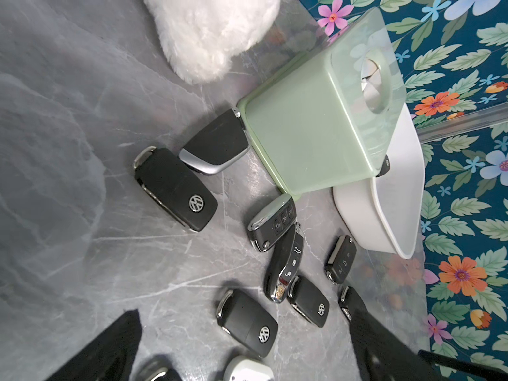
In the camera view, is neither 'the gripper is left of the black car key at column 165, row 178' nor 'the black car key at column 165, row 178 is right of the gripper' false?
no
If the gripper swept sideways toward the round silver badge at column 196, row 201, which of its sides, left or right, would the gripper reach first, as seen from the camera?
right
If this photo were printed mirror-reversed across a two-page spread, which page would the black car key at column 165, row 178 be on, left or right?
right
